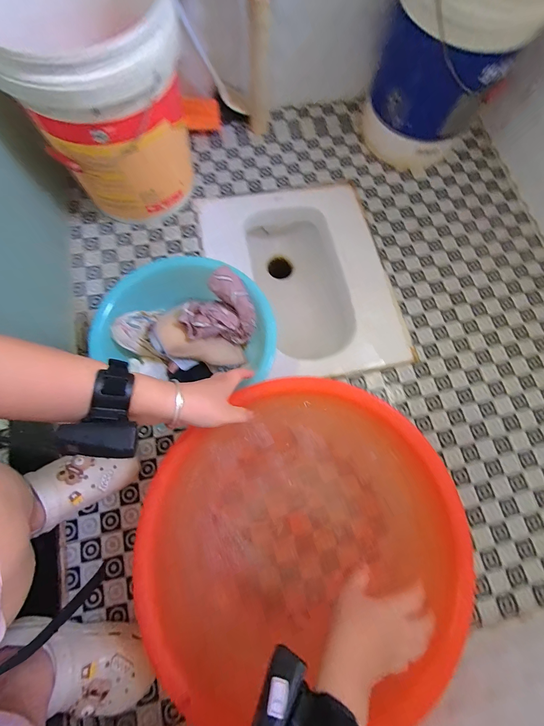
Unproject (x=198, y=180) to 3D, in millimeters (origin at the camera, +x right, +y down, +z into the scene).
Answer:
(-184, -457, 727)

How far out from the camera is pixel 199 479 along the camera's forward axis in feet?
1.555

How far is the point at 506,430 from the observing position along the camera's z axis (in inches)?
22.87

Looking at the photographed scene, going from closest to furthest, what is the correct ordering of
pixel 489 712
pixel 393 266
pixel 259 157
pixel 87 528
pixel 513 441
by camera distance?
pixel 489 712
pixel 87 528
pixel 513 441
pixel 393 266
pixel 259 157

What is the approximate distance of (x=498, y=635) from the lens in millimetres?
458

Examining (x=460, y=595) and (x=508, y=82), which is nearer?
(x=460, y=595)

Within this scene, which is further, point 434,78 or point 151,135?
point 434,78

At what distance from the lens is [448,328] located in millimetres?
638

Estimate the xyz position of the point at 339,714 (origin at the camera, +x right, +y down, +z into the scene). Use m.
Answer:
(0.060, 0.314, 0.259)

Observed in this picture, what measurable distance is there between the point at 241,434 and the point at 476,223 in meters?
0.765

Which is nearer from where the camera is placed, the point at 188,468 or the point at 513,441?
the point at 188,468

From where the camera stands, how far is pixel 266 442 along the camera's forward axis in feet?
1.649

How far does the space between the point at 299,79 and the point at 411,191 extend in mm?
417

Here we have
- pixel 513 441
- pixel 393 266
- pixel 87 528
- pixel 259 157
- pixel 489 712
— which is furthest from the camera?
pixel 259 157

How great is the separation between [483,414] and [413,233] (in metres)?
0.448

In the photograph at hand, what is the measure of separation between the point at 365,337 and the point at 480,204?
491 millimetres

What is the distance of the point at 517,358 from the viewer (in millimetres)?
623

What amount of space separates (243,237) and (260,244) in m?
0.050

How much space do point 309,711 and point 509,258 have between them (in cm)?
89.2

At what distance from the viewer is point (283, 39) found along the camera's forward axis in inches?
26.38

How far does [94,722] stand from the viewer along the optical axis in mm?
415

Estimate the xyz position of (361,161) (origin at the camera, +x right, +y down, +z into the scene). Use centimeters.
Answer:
(23.7, -53.1, 76.5)

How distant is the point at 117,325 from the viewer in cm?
50.0
